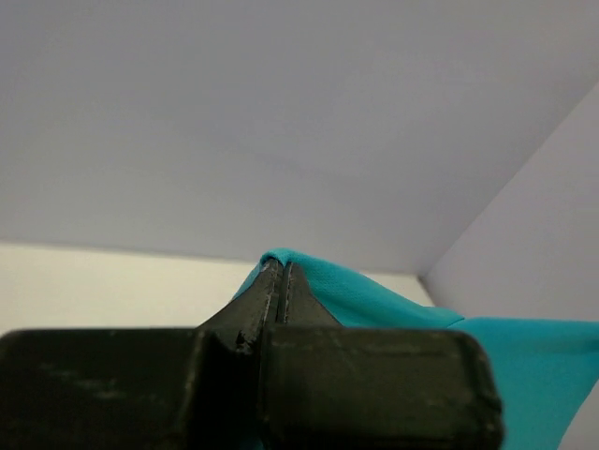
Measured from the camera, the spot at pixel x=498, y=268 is 93 cm away.
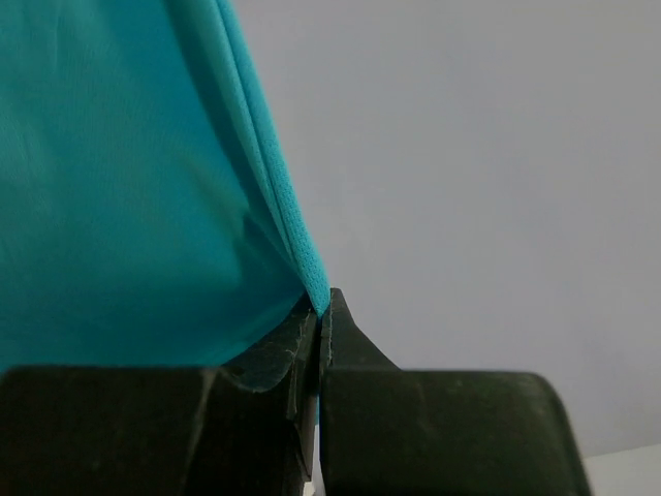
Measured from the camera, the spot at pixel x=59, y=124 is 19 cm away.
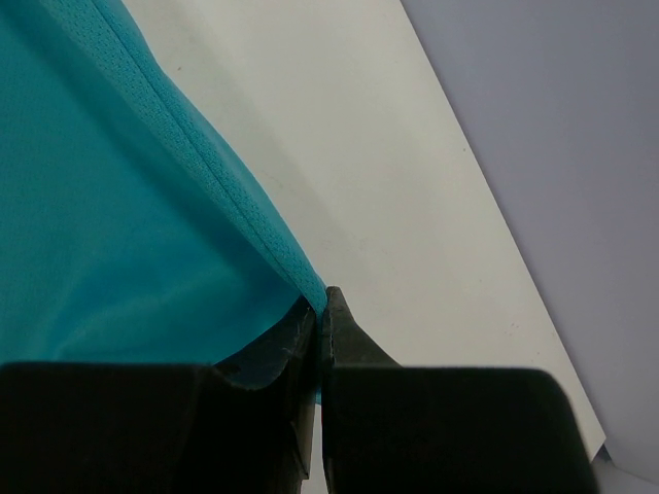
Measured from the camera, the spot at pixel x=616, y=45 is 20 cm away.
